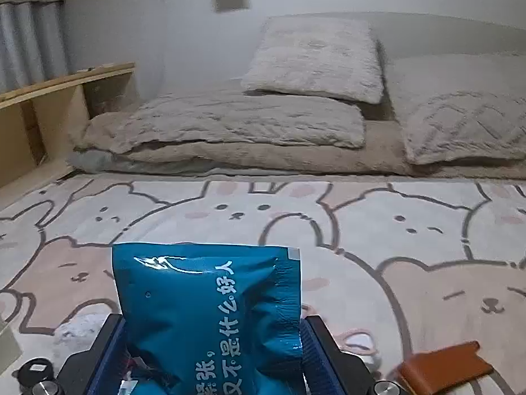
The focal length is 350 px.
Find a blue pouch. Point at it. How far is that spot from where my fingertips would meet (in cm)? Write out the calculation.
Where the fingertips would meet: at (218, 329), depth ≈ 12.9 cm
Blue pouch: at (210, 314), depth ≈ 10.4 cm
Ahead = object depth − fingertip depth = 10.4 − 12.9 = -2.5 cm
Right of the fingertips ≈ -0.2 cm
Down from the fingertips ≈ -1.2 cm
Distance = √(ahead² + right² + down²) = √((-2.5)² + (-0.2)² + (-1.2)²) = 2.8 cm
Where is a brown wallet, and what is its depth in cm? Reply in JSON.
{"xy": [429, 373], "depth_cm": 26.1}
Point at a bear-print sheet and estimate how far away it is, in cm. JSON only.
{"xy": [408, 266], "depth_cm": 42.8}
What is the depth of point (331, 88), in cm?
84.0
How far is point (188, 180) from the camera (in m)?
0.845
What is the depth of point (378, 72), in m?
0.821
